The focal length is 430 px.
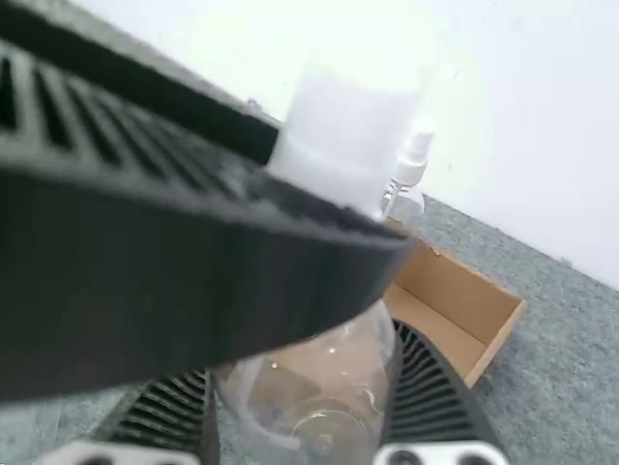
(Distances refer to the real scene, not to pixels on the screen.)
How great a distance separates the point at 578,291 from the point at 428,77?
24.6 centimetres

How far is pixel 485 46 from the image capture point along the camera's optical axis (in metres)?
0.393

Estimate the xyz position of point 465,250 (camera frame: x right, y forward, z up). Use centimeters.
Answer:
(14.0, 41.8, -1.6)

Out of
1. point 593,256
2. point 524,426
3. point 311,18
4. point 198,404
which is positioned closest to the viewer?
point 198,404

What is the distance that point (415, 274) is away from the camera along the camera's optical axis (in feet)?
1.128

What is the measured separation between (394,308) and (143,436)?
0.901 feet

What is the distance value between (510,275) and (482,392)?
0.464ft

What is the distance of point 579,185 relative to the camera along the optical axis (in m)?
0.398

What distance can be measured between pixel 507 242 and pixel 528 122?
0.386 feet

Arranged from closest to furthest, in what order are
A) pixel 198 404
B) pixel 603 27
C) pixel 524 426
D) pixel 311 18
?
pixel 198 404 < pixel 524 426 < pixel 603 27 < pixel 311 18

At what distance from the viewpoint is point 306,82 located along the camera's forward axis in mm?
513

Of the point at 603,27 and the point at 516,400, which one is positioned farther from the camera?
the point at 603,27

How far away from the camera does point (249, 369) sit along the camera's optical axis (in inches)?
3.79

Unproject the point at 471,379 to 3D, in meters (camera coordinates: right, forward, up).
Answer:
(0.082, 0.235, -0.078)

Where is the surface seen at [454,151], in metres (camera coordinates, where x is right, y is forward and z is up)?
(0.139, 0.450, 0.084)

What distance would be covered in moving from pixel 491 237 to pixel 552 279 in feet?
0.221

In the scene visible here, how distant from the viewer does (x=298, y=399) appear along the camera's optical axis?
98 millimetres

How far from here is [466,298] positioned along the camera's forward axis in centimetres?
32.1

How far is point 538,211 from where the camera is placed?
1.403 feet

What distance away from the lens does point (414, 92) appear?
44.8cm

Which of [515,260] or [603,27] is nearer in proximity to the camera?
[603,27]

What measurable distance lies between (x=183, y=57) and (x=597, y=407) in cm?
61.1

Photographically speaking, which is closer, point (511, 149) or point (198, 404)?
point (198, 404)
